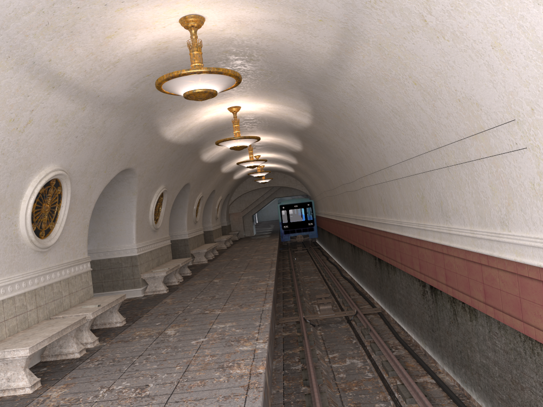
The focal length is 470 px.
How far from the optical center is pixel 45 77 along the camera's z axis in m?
5.19

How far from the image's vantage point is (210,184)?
19630 millimetres

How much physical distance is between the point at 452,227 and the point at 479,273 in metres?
0.77

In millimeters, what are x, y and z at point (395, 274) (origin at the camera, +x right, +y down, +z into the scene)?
(2565, 1461, 9702)

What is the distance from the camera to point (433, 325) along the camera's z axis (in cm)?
746

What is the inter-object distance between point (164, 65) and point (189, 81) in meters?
1.80

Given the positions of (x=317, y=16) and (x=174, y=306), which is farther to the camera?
(x=174, y=306)

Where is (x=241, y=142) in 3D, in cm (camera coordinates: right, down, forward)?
(-65, -130, 1008)

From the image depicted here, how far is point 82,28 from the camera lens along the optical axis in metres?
4.86

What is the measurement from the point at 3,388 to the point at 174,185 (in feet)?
30.1

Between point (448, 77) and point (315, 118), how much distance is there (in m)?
5.71

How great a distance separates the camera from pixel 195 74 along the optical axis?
16.6 ft

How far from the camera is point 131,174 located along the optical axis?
1014 cm

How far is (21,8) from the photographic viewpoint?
408 centimetres

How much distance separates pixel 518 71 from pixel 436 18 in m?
0.79

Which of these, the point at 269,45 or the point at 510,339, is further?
the point at 269,45

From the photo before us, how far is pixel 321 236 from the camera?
2837 cm

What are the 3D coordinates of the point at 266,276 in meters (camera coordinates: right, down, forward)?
(-0.13, 1.86, 11.98)

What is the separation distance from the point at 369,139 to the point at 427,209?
194 cm

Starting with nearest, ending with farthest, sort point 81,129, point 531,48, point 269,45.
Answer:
point 531,48 < point 269,45 < point 81,129

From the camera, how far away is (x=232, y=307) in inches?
337

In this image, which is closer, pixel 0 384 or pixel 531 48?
pixel 531 48

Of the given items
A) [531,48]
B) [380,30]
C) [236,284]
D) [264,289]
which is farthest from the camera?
[236,284]
